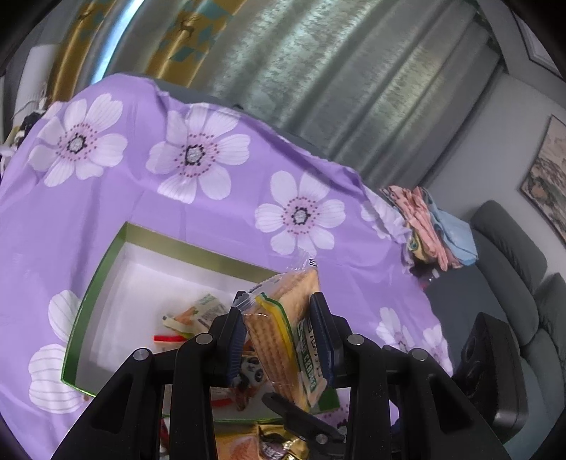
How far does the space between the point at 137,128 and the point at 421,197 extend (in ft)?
3.062

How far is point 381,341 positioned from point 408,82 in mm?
1189

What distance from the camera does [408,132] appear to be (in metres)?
0.984

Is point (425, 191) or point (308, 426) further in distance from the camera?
point (425, 191)

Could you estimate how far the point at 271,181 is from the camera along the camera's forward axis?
49.9 centimetres

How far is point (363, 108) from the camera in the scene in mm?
844

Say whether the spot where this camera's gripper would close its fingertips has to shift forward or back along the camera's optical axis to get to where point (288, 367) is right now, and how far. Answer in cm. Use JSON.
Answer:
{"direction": "back", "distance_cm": 2.8}

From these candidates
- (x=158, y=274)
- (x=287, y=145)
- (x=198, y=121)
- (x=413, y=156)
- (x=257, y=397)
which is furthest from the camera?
(x=413, y=156)

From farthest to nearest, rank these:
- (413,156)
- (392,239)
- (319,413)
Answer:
(413,156), (392,239), (319,413)

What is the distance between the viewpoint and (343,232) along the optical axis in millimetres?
588

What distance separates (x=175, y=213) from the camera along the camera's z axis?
0.377m

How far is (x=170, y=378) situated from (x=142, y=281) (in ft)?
0.777

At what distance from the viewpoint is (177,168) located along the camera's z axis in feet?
1.336

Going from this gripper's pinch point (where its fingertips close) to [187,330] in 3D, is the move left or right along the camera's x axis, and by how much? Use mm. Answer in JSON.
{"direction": "left", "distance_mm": 102}

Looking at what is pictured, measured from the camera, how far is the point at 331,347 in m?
0.073

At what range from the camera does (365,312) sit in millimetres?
461

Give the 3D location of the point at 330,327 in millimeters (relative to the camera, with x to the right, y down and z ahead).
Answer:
(21, 36, 86)

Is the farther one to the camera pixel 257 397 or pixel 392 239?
pixel 392 239

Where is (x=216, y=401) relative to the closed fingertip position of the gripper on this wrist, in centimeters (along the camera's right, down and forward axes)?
(-7.0, 13.8, 5.1)

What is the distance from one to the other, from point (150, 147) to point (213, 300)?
1.152 ft

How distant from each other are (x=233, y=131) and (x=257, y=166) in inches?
3.94

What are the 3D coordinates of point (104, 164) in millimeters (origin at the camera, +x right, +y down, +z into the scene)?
(-375, -164, 329)

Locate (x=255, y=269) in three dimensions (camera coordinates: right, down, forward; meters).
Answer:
(-0.035, 0.037, 0.298)

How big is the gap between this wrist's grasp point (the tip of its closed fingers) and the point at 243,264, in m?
0.166

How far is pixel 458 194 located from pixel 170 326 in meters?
1.576

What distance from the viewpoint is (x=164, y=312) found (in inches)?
9.38

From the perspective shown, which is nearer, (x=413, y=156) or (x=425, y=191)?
(x=425, y=191)
